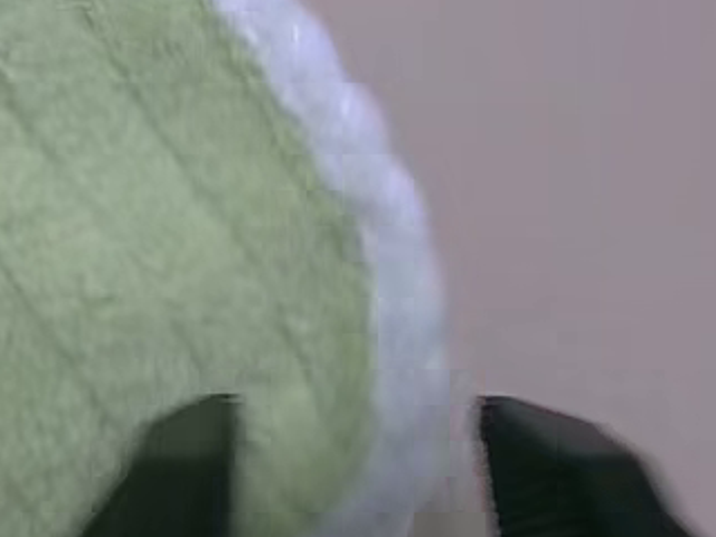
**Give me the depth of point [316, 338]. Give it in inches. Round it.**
Depth: 4in.

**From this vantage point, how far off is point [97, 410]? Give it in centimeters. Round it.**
I'd say 9cm.

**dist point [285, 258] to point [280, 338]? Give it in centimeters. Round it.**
Just about 1cm.

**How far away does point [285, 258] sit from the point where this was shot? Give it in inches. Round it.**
Roughly 4in.

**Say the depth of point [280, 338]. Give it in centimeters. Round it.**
Approximately 10cm.

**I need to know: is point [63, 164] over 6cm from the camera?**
Yes

